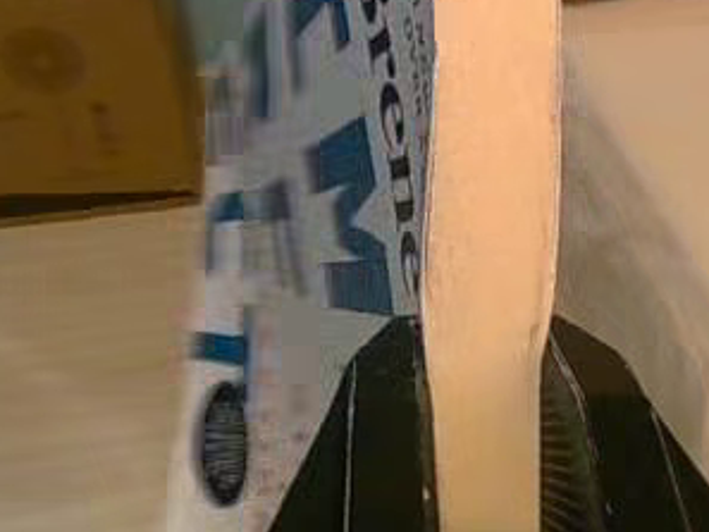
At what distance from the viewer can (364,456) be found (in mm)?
78

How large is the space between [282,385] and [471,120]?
106 millimetres

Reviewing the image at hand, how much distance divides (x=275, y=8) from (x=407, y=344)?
0.105 meters

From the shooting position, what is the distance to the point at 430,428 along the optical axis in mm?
81

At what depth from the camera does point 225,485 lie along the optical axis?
0.727ft

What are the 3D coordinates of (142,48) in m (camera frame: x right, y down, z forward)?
(-0.225, -0.231, 1.043)

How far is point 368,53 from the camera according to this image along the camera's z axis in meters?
0.131

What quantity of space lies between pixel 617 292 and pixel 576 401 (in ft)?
1.930

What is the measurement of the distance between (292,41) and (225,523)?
0.357 feet

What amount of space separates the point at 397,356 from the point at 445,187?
17mm

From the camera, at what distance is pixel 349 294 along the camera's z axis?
0.155 meters

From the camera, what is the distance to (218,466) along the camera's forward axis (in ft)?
0.738

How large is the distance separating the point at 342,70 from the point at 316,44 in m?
0.013

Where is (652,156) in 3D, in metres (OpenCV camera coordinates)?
(0.202, -0.074, 0.651)

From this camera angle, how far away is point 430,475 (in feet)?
0.251

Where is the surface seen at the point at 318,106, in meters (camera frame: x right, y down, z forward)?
(-0.006, -0.026, 0.160)

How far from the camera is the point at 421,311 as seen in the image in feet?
0.293

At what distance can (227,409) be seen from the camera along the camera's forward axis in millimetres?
221
